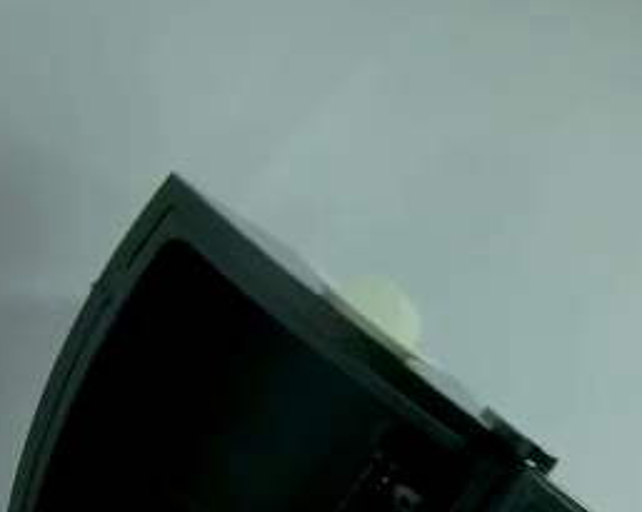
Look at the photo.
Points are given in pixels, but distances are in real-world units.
the point at (410, 363) distance from the point at (350, 181) ... 22 in
spatial distance the point at (633, 490) to the point at (528, 176) ... 31 in
depth to the point at (410, 363) ... 11 in
camera depth of the point at (633, 490) ... 21 in
farther object (the point at (528, 176) | the point at (340, 310)) ... the point at (528, 176)
the point at (350, 181) observed depth ... 31 in
depth reading for the point at (588, 83) ... 29 in
